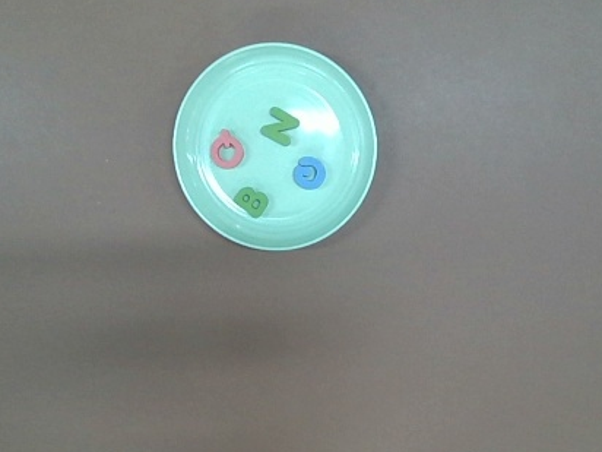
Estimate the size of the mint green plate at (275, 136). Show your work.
Physical size ≈ 19.8 cm
Edge pixels: (274, 44), (274, 249)
Size in pixels = 249 − 44 = 205 px
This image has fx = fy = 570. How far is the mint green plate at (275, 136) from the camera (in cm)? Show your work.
Depth = focal length × physical size / size in pixels = 570 × 19.8 / 205 = 55.1 cm
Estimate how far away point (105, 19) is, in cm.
55.5
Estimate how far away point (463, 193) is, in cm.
57.6
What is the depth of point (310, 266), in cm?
59.3
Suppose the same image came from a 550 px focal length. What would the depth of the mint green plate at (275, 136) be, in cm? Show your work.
Depth = focal length × physical size / size in pixels = 550 × 19.8 / 205 = 53.1 cm
